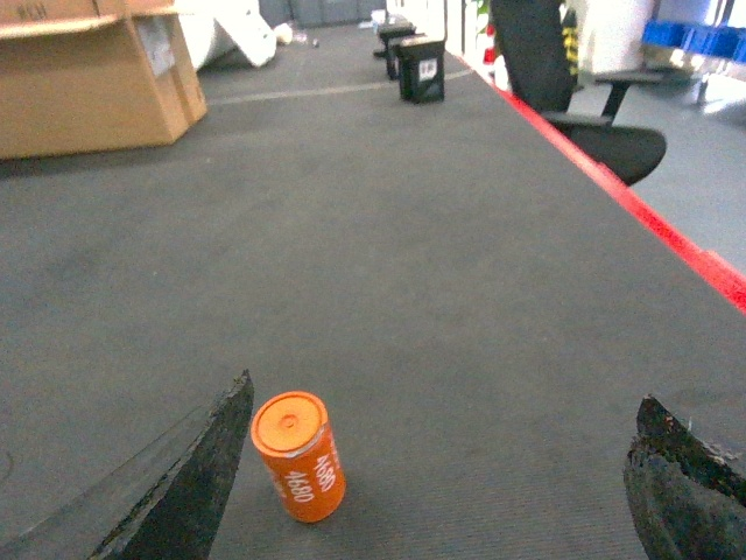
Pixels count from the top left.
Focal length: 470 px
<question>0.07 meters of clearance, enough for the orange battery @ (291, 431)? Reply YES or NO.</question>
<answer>YES</answer>
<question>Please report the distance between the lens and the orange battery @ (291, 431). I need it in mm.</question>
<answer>It's roughly 273 millimeters from the lens.</answer>
